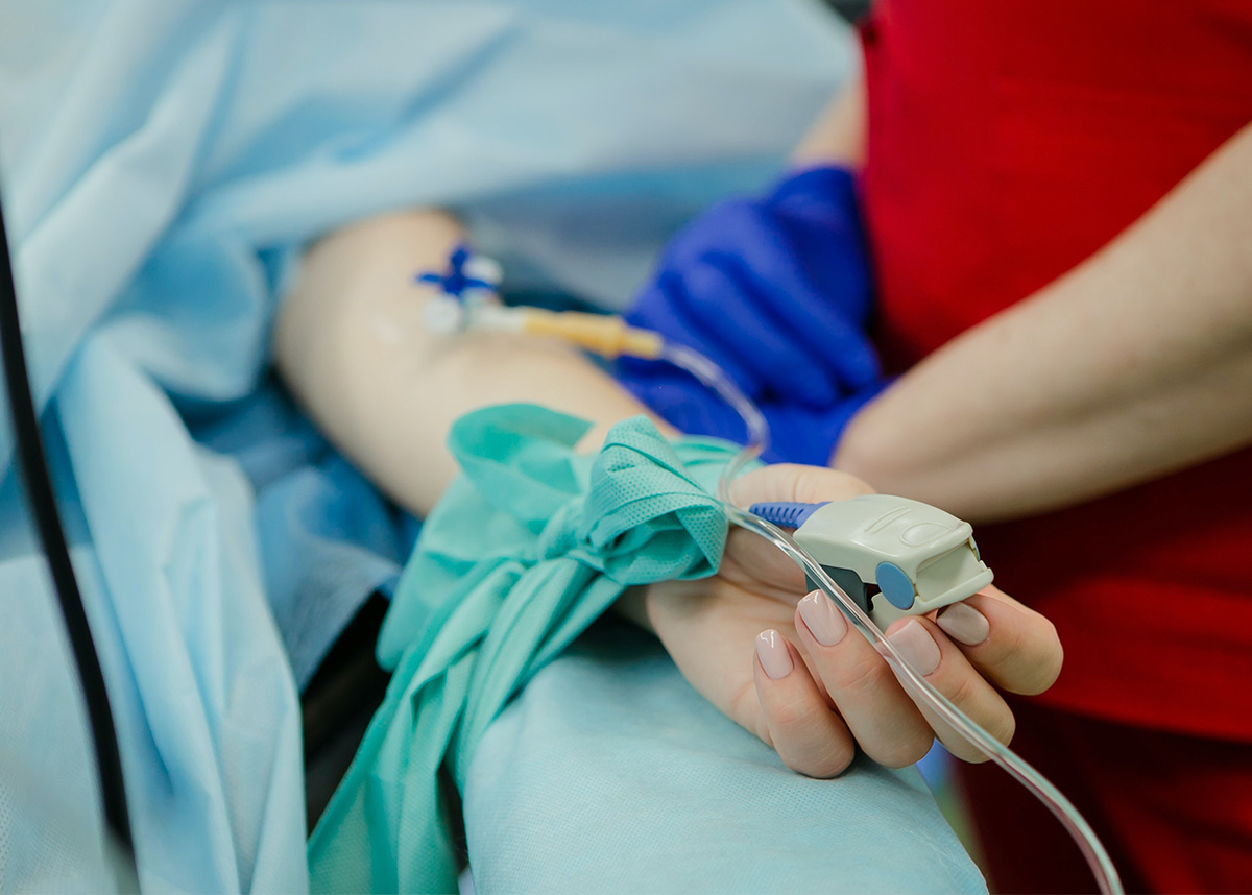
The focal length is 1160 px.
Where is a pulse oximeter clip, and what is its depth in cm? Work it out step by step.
Location: (887, 552)
Edge pixels: (749, 509), (989, 582)
Size in pixels = sqrt((989 - 749)**2 + (582 - 509)**2) = 251 px
True size ~ 6.0 cm
Distance from the camera = focal length * true size / size in pixels = 1160 * 6.0 / 251 = 27.7 cm
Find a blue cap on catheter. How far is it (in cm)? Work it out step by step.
Location: (463, 274)
Edge pixels: (413, 277), (499, 271)
Size in pixels = sqrt((499 - 413)**2 + (277 - 271)**2) = 86 px
True size ~ 3.5 cm
Distance from the camera = focal length * true size / size in pixels = 1160 * 3.5 / 86 = 47.2 cm
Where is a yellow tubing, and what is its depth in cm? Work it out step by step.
Location: (595, 333)
Edge pixels: (525, 318), (663, 346)
Size in pixels = sqrt((663 - 525)**2 + (346 - 318)**2) = 141 px
True size ~ 5.8 cm
Distance from the camera = focal length * true size / size in pixels = 1160 * 5.8 / 141 = 47.7 cm
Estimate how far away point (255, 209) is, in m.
0.511
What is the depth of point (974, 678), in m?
0.288
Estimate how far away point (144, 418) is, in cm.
40.8
